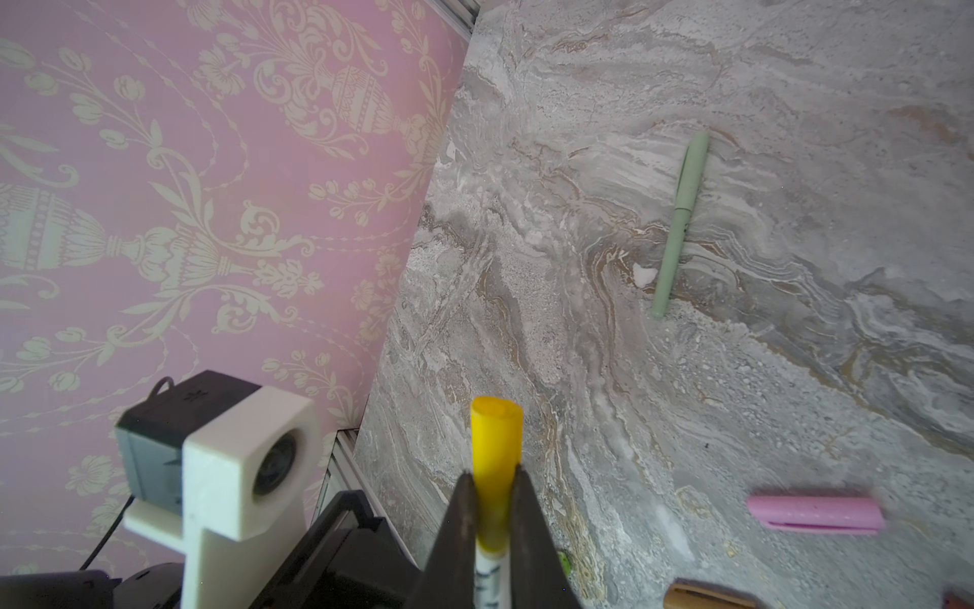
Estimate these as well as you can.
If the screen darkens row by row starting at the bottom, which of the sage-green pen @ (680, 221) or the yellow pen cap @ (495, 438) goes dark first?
the yellow pen cap

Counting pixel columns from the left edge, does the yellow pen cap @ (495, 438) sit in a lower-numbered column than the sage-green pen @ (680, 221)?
yes

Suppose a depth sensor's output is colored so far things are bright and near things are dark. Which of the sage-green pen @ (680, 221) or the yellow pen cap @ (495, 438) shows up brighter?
the sage-green pen

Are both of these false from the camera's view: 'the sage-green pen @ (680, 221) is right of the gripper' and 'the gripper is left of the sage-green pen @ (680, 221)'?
no

